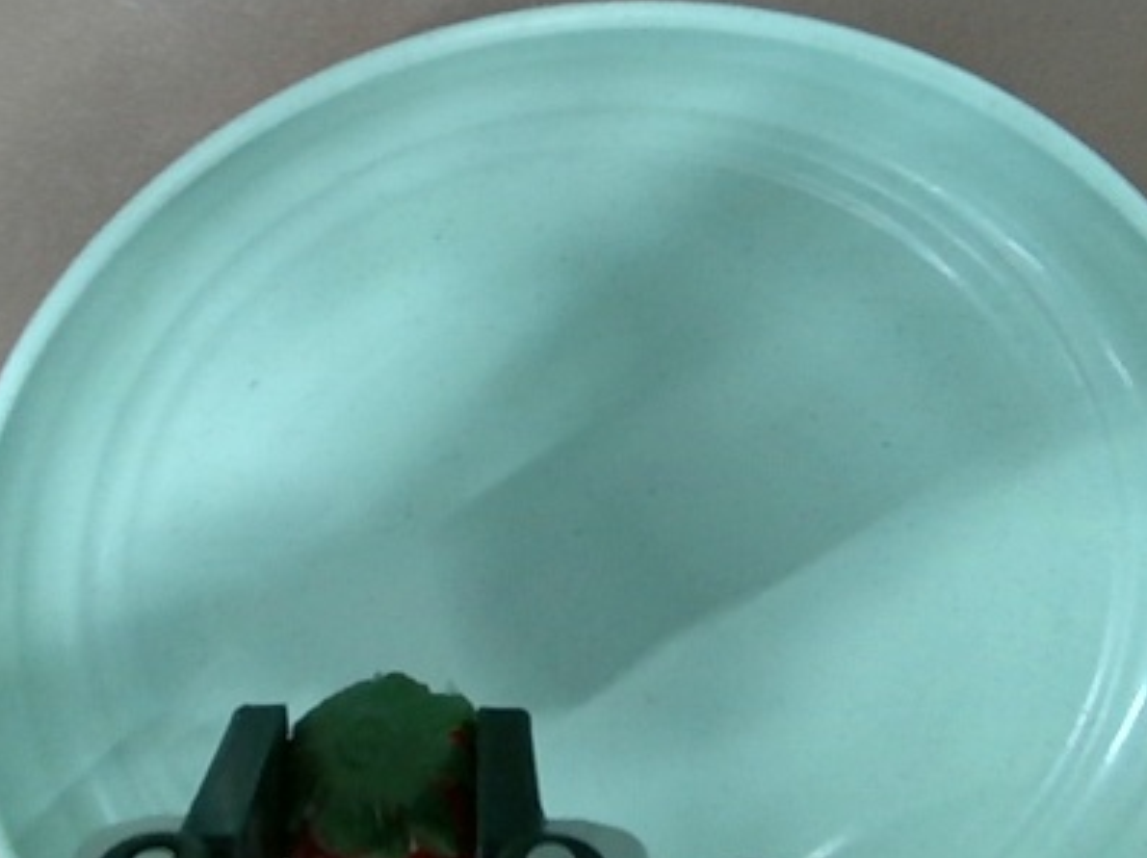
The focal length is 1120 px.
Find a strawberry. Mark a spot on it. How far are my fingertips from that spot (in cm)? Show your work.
Where the fingertips would meet: at (377, 773), depth ≈ 16.4 cm
Strawberry: at (385, 813), depth ≈ 13.7 cm
Forward = object depth − fingertip depth = 13.7 − 16.4 = -2.7 cm
Right of the fingertips ≈ 0.3 cm
Down from the fingertips ≈ -0.6 cm
Straight-line distance = √(forward² + right² + down²) = √((-2.7)² + 0.3² + (-0.6)²) = 2.8 cm
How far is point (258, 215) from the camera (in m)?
0.155
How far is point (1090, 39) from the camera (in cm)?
16.0
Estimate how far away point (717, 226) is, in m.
0.161
